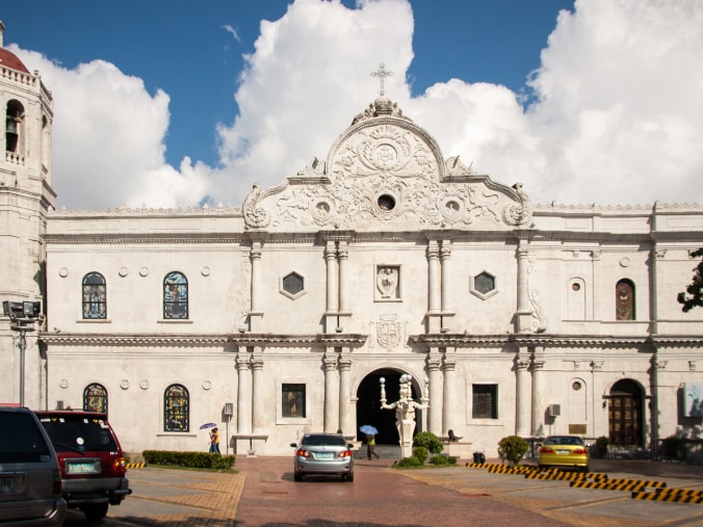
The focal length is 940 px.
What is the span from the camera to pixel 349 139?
4331 centimetres

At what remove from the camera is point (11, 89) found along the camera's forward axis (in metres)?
42.1

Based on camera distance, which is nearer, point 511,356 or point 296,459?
point 296,459

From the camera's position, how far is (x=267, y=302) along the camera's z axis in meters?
42.5

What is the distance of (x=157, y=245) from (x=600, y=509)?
1092 inches

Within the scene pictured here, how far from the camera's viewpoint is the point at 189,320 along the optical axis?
42.3 m

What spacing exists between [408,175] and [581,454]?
55.8ft

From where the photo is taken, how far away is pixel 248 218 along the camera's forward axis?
4226 cm

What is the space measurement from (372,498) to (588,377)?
22872 millimetres

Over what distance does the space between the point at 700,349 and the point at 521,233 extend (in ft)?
30.6

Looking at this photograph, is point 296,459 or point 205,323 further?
point 205,323

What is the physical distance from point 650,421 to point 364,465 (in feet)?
46.2

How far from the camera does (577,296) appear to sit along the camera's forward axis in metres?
42.7

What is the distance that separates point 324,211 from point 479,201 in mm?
7041

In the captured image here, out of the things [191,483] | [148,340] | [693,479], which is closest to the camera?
[191,483]

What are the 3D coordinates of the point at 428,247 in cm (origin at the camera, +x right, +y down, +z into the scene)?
(347, -70, 4247)

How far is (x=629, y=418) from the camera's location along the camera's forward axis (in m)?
42.4

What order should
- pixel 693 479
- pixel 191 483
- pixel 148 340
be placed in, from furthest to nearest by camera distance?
1. pixel 148 340
2. pixel 693 479
3. pixel 191 483

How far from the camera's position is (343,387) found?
4155 centimetres

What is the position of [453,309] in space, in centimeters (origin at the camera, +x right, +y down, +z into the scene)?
(457, 204, 4232)

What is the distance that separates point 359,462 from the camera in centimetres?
3760

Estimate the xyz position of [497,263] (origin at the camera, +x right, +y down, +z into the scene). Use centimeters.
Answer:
(656, 0, 4264)

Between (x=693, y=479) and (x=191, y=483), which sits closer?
(x=191, y=483)
